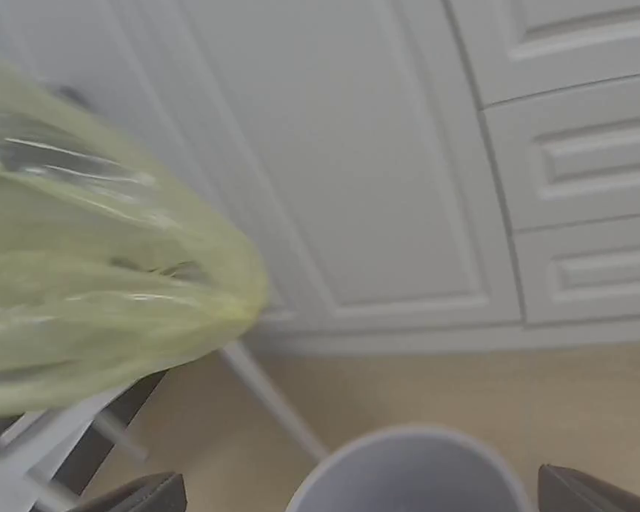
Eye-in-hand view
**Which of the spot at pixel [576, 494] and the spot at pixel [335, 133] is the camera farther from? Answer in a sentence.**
It's the spot at pixel [335, 133].

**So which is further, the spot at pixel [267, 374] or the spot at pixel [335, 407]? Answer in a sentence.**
The farther one is the spot at pixel [267, 374].

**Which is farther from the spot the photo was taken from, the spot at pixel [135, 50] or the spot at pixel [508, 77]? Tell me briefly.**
Probably the spot at pixel [135, 50].

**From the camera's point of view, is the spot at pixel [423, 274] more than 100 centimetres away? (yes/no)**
No

